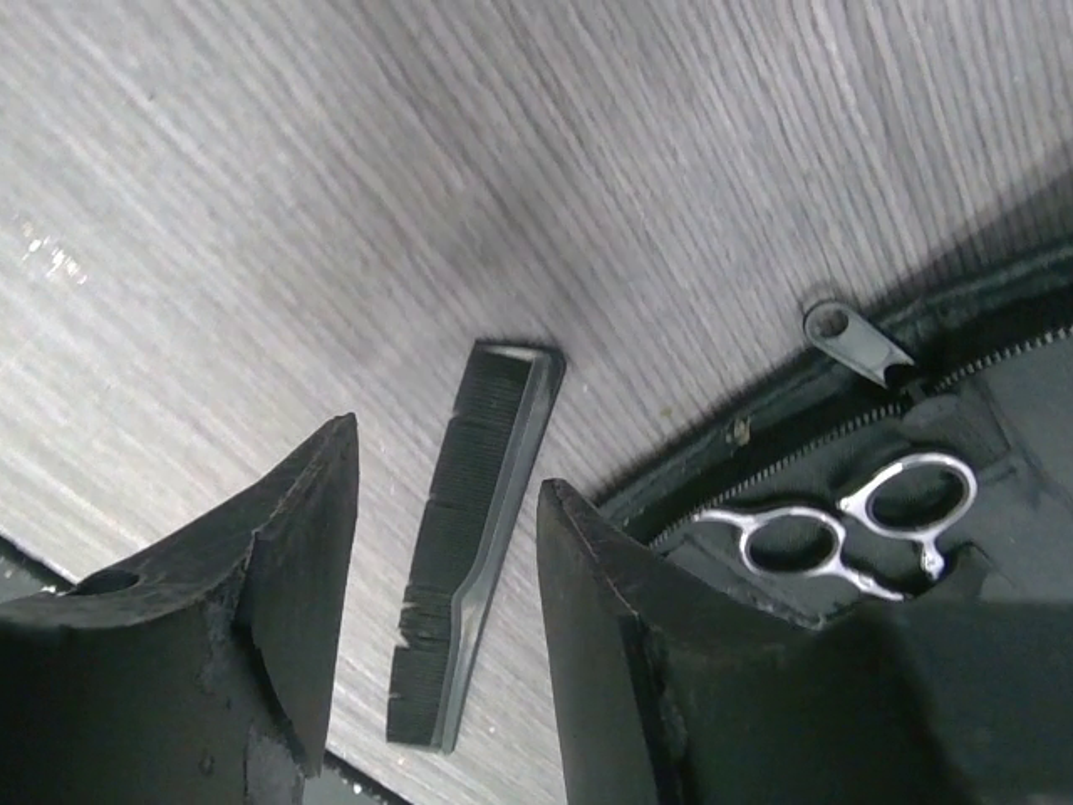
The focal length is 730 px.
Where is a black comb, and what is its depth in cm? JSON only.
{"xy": [508, 386], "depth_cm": 16.0}
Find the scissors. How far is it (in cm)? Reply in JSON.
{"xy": [854, 503], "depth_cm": 16.7}
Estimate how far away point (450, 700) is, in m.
0.231
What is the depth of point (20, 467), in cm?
18.2
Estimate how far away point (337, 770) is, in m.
0.273
